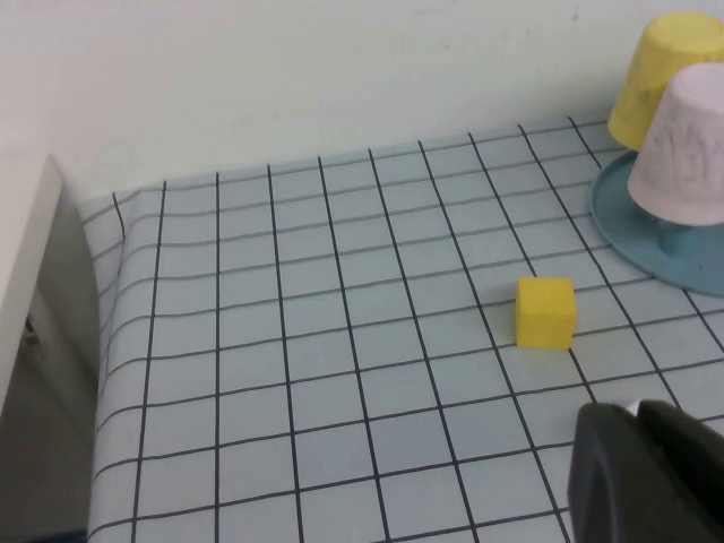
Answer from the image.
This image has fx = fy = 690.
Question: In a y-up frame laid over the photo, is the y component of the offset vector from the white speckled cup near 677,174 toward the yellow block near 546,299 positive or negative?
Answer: Negative

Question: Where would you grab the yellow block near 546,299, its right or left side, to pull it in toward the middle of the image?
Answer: Left

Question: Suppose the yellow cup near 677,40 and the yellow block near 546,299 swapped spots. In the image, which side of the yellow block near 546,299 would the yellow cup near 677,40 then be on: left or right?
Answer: Left

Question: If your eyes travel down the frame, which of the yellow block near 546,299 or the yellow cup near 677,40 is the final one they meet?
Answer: The yellow block

